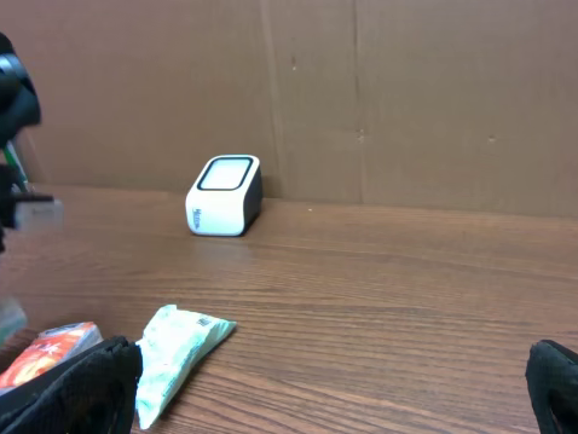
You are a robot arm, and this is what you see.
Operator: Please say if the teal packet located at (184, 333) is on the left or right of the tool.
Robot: Left, as far as I can tell.
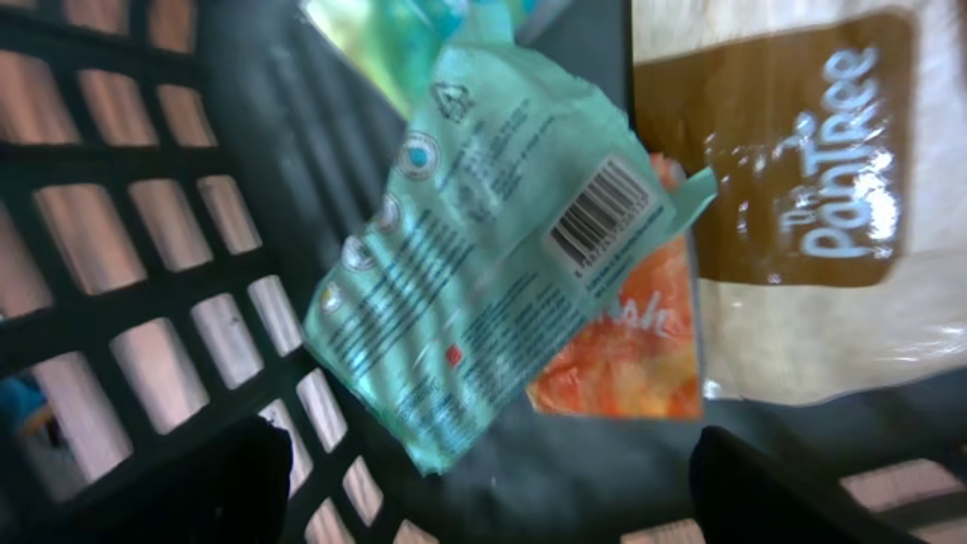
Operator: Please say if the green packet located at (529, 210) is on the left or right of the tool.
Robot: Right, as far as I can tell.
